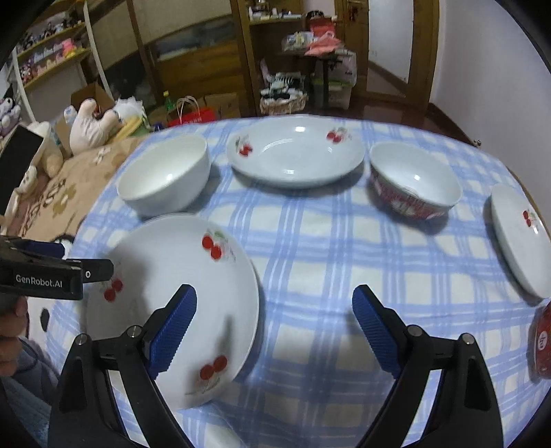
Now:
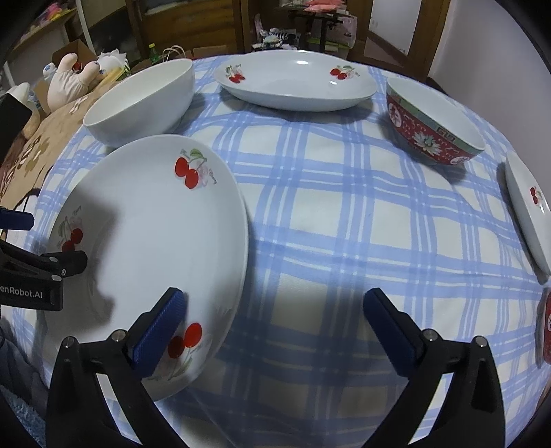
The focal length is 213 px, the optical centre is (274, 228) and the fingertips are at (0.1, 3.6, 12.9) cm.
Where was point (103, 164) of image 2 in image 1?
[139, 232]
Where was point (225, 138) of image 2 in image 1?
[238, 217]
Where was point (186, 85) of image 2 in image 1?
[203, 164]
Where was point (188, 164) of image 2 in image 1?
[213, 241]
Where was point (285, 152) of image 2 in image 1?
[285, 229]
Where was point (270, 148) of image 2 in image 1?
[273, 225]
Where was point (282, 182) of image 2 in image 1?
[282, 255]
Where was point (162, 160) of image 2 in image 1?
[190, 235]
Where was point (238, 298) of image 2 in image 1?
[251, 339]
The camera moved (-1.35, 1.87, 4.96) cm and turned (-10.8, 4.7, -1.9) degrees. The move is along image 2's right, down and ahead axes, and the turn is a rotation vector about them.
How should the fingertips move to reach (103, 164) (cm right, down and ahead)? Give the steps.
Same point in image 1: (139, 232)
Lens distortion: too large to triangulate
Depth by eye ~ 13.7 cm
Right of the camera ~ -15.3 cm
Down from the camera ~ -5.7 cm
From the fingertips = (right, down, depth) - fingertips = (-15.3, -5.7, 13.7) - (0.1, 3.6, 12.9) = (-15.4, -9.3, 0.8) cm
If I closed now, would that point be between the fingertips? no
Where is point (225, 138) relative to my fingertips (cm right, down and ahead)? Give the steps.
Same point in image 1: (238, 217)
Lens distortion: too large to triangulate
Depth by eye ~ 15.5 cm
Right of the camera ~ -3.9 cm
Down from the camera ~ -7.1 cm
From the fingertips = (right, down, depth) - fingertips = (-3.9, -7.1, 15.5) - (0.1, 3.6, 12.9) = (-4.0, -10.7, 2.6) cm
If I closed now, would that point be between the fingertips? no
